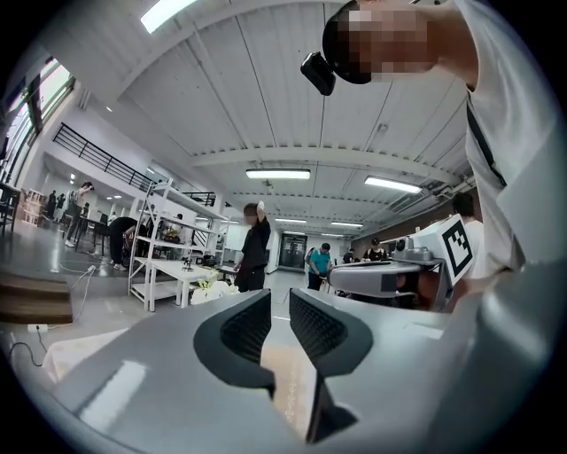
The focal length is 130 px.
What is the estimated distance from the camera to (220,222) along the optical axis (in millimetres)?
3623

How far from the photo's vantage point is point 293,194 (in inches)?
153.44

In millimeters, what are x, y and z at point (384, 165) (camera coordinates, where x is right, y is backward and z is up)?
(1729, -1799, 994)

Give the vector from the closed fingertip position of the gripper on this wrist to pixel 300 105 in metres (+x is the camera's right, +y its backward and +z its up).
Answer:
(0.236, -1.225, 1.535)

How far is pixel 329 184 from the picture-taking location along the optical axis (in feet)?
10.26

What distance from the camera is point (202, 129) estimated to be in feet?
5.71

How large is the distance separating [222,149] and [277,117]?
4.234 ft

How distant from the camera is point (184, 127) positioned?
1.66 metres

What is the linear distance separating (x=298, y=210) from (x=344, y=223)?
1.76 m

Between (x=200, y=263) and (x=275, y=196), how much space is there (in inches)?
109.41

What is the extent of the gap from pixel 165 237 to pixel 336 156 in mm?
3310

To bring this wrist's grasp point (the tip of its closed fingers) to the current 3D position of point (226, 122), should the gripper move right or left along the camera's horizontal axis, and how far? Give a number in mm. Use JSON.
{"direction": "left", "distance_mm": 834}

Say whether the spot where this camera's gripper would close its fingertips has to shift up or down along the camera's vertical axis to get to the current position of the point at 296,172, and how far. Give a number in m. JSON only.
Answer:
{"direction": "up", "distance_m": 0.943}

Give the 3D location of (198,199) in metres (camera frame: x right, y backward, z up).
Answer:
(-4.979, -7.316, 1.513)

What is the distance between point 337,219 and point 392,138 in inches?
146.57

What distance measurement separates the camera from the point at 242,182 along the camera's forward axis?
3.52 metres

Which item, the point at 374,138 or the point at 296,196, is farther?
the point at 296,196

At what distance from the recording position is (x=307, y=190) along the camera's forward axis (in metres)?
3.55

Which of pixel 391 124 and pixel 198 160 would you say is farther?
pixel 198 160

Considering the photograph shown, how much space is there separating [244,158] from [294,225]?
3.44 m

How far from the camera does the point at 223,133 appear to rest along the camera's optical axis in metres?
1.87

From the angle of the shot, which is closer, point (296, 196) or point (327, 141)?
point (327, 141)

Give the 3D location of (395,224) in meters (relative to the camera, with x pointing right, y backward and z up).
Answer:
(4.200, -4.050, 0.004)

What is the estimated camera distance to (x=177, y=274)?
1.26 metres

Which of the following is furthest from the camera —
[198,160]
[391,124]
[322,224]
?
[322,224]

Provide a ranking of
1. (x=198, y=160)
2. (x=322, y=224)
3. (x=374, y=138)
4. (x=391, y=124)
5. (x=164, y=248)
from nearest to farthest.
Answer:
(x=391, y=124)
(x=374, y=138)
(x=198, y=160)
(x=164, y=248)
(x=322, y=224)

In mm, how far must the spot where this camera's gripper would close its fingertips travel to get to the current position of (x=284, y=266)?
5478
